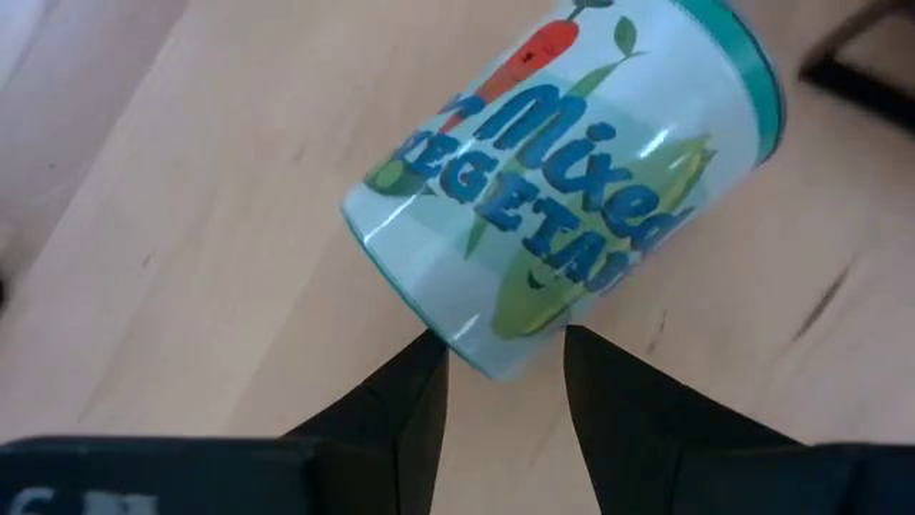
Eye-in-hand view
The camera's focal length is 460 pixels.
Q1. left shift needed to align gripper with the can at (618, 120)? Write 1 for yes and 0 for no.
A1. 0

